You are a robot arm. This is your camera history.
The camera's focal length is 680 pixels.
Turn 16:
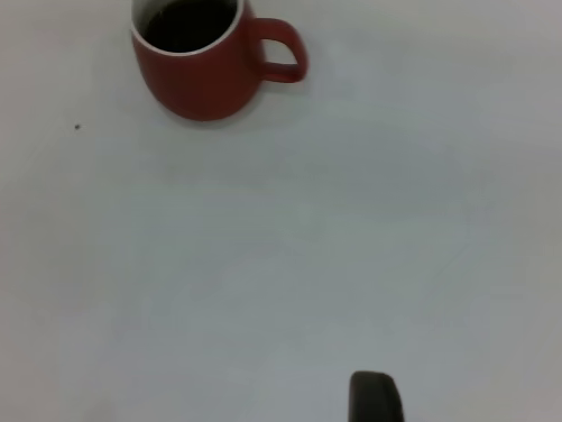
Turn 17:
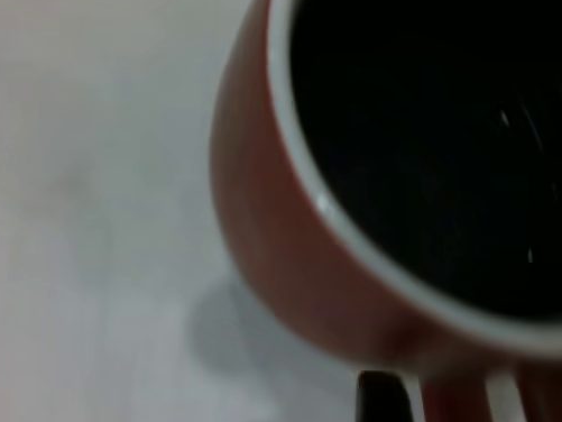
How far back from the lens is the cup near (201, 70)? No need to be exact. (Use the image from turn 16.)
Roughly 48 cm.

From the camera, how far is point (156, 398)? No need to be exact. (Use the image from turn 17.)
It's roughly 18 cm from the lens.

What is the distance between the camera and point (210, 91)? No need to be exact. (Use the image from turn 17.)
That's 20 cm.

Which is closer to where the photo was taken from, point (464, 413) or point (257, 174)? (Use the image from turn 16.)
Point (464, 413), it seems.

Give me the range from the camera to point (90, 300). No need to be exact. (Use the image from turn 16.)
Looks like 49 cm.

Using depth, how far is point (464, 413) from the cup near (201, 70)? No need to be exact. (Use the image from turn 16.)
They're about 29 cm apart.

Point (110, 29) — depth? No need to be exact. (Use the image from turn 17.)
I'd estimate 20 cm.

